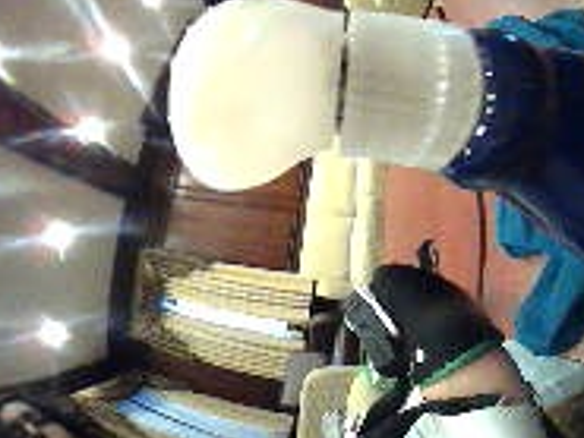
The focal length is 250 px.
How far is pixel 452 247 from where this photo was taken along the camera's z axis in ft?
1.351

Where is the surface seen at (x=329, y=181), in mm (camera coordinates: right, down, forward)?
(318, -319, 2023)

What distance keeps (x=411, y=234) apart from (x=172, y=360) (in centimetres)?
430.1

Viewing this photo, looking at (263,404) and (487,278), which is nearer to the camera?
(487,278)

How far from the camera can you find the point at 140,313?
363.5 centimetres

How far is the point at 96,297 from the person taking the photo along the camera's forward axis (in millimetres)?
3246

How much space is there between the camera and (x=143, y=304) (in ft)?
11.998

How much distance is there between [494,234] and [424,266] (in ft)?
0.751

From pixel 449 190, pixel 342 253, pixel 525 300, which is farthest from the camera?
pixel 342 253

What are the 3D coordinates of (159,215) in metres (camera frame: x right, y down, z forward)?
(-2.262, -0.029, 3.912)

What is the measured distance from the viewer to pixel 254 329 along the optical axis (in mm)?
3351

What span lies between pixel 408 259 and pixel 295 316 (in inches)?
115.12

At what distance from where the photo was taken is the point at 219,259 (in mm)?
3608

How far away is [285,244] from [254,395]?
2380 millimetres

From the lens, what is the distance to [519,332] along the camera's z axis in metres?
0.202

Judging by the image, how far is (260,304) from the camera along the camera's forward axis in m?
3.391

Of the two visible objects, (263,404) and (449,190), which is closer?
(449,190)

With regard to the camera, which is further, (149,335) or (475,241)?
(149,335)

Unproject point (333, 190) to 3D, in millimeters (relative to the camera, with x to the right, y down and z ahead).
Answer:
(339, -235, 1994)

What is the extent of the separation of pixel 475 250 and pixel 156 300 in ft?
14.290

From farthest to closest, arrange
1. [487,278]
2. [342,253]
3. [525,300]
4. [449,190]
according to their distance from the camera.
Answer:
[342,253]
[449,190]
[487,278]
[525,300]

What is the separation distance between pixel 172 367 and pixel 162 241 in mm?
2101

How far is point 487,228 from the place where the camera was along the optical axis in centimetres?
31.5
